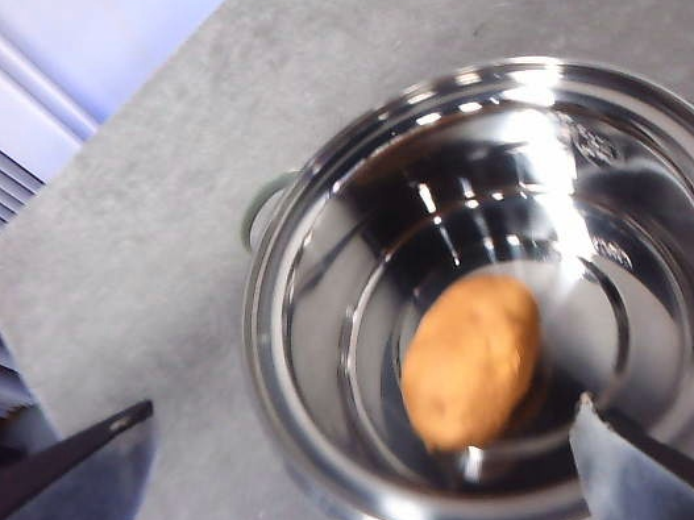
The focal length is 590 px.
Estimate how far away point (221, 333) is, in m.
0.479
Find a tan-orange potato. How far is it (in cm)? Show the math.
Position in the image: (474, 361)
Opposite edges: (470, 275), (470, 450)
Size in the image = 450 - 275 = 175 px
True size ≈ 8.7 cm
Distance from the camera = focal length × true size / size in the image = 590 × 8.7 / 175 = 29.3 cm
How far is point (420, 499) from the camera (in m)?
0.235
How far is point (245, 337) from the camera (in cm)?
29.3
